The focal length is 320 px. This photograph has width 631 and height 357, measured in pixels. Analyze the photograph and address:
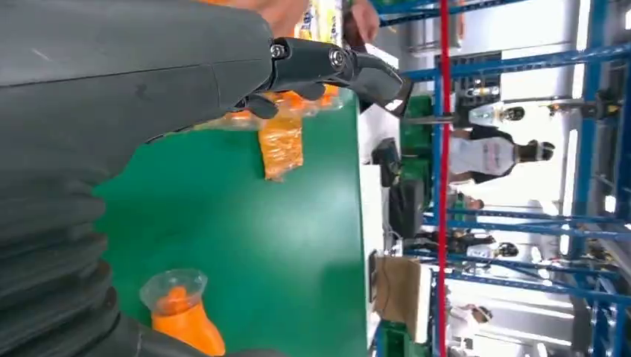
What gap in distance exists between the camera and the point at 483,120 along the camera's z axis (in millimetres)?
3213

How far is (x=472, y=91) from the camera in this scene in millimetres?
3211

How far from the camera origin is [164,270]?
352 mm

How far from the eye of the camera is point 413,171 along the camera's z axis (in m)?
2.21

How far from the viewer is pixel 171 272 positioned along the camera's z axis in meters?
0.35

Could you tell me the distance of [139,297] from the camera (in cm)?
32.4
